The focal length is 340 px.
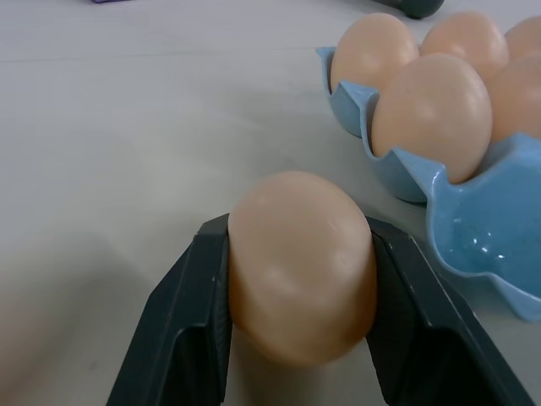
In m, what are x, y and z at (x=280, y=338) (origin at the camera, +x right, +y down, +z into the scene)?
(0.002, 0.028, 0.070)

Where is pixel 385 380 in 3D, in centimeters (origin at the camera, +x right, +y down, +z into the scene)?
(2.4, 3.7, 6.9)

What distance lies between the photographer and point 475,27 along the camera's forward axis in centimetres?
13.6

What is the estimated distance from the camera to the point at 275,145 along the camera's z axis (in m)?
0.156

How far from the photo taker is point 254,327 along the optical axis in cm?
7.3

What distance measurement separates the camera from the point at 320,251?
0.232 feet

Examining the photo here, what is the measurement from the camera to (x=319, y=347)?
70 millimetres

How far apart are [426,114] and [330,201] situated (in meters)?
0.052

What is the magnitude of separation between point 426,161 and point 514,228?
0.123ft

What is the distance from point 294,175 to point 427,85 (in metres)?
0.057

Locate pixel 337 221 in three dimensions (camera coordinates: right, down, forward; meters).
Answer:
(0.015, 0.004, 0.075)

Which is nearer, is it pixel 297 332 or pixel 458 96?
pixel 297 332

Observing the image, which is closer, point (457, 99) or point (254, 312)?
point (254, 312)

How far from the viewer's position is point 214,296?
0.205 feet

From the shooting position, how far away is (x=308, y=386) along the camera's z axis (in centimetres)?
7.7

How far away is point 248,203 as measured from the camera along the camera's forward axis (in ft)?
0.265

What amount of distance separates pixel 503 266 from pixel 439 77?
65mm

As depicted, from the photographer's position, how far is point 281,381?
77 millimetres

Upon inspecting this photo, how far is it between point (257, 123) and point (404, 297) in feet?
0.407

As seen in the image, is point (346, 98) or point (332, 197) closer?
point (332, 197)
